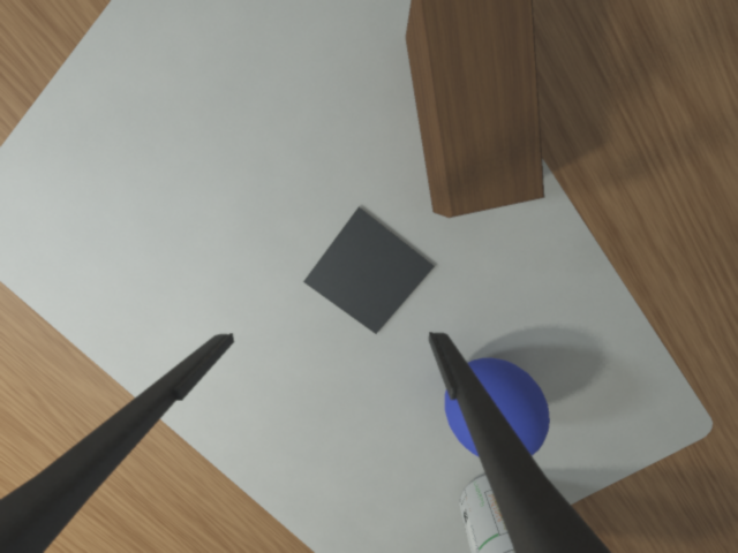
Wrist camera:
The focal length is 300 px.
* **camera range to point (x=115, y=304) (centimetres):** 23.3
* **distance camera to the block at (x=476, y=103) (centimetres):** 14.0
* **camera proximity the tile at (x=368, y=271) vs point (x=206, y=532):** tile at (x=368, y=271)
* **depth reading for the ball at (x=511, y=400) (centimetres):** 17.8
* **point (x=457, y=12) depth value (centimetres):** 13.1
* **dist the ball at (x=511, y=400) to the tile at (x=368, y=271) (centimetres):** 12.2
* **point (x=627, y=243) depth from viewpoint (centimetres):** 20.6
